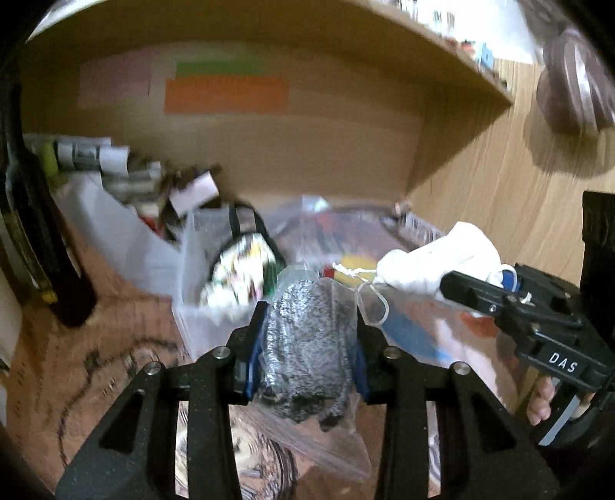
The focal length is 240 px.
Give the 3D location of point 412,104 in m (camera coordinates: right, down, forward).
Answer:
(0.227, -0.310, 0.405)

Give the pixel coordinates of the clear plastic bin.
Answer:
(200, 327)

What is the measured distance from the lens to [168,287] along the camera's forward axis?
252mm

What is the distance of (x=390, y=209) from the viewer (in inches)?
21.19

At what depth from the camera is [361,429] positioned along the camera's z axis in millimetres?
151

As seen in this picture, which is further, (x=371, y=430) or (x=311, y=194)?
(x=311, y=194)

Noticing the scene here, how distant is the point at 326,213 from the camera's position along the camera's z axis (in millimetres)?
479

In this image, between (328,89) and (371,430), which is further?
(328,89)

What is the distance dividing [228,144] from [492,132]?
1.541ft

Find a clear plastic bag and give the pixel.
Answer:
(308, 346)

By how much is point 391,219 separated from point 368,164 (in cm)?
15.6

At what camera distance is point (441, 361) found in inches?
8.34

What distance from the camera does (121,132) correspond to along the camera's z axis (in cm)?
26.2

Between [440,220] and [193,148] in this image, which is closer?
[193,148]

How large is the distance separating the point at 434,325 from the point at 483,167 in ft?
0.98

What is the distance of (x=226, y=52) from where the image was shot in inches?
10.14

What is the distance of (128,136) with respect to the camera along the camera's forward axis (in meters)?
0.27

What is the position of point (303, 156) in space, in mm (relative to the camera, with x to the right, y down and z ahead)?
(-7, -168, 412)

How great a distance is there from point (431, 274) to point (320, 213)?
360 millimetres
